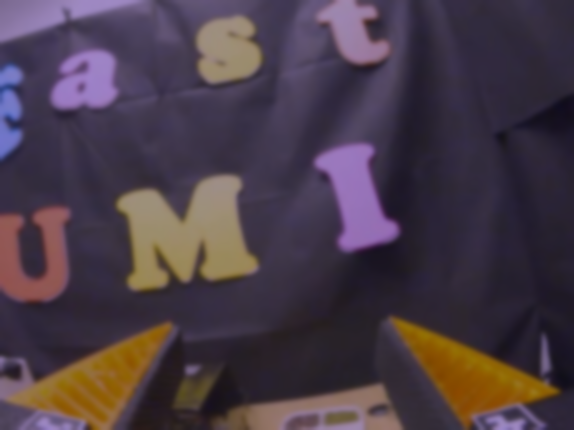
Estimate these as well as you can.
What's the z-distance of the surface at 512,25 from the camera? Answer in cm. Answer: 77.3
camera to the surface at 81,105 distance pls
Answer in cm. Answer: 105.8
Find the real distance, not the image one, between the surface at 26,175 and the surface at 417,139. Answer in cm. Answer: 116.7
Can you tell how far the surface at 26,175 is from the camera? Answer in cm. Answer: 102.2
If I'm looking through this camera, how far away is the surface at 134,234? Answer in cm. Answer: 100.8
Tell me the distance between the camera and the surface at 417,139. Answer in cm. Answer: 103.8
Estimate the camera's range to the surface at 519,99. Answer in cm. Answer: 84.4
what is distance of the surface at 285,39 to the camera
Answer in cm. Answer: 111.7
